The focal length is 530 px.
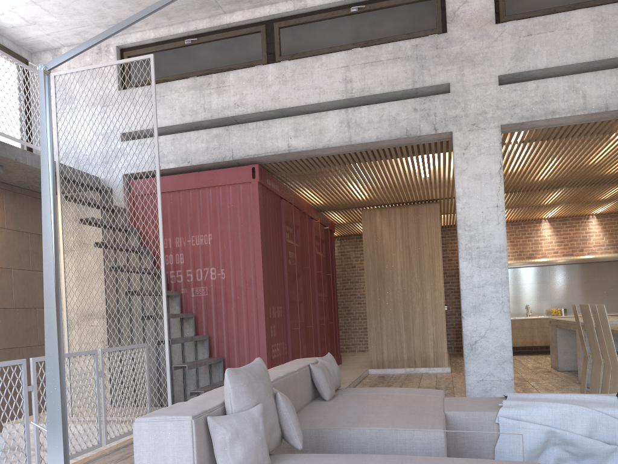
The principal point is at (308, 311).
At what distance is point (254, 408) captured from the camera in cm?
282

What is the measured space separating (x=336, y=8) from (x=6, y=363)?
18.0ft

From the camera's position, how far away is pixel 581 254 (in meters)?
13.0

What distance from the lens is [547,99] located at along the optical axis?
584 centimetres

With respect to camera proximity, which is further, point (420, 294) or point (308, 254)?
point (420, 294)

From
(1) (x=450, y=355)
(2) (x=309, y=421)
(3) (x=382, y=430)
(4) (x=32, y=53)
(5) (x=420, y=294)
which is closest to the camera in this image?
(3) (x=382, y=430)

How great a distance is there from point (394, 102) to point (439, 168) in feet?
5.83

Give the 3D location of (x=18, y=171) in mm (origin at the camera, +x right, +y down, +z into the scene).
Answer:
(-3413, -1649, 6216)

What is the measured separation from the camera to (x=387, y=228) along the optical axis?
10171 mm

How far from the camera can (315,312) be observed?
377 inches

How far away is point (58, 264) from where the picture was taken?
119 inches

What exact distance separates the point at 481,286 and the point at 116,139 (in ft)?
16.9

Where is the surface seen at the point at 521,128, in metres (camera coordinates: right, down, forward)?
(2.47, -2.12, 6.14)

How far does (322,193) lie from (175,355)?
150 inches

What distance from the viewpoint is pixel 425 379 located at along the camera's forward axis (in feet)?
29.9

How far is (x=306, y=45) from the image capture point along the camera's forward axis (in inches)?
261

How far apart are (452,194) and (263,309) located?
472 centimetres

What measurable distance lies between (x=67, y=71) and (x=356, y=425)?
5407 millimetres

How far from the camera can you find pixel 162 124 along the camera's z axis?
23.0ft

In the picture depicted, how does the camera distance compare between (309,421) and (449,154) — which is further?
(449,154)

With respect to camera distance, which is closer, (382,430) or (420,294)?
(382,430)

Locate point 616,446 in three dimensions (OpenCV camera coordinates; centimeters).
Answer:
(218, 96, 375)

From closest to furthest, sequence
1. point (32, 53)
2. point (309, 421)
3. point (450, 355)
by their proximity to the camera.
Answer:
point (309, 421)
point (32, 53)
point (450, 355)
